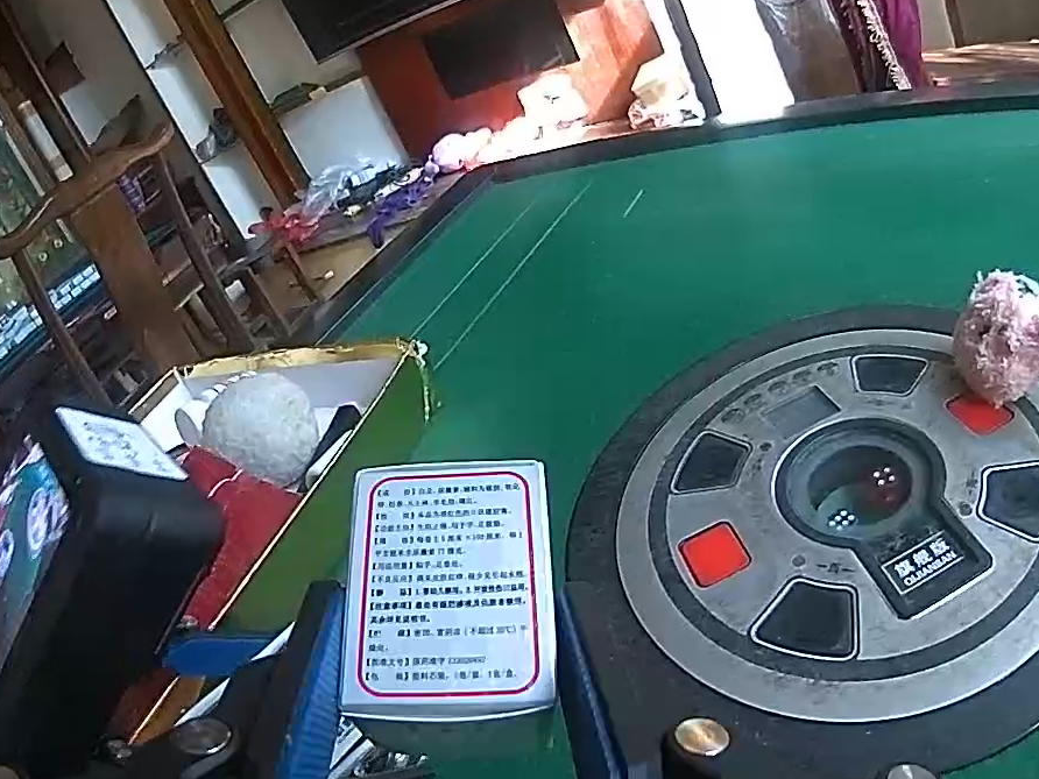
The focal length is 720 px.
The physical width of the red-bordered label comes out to 35 mm.
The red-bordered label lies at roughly 121 mm from the camera.
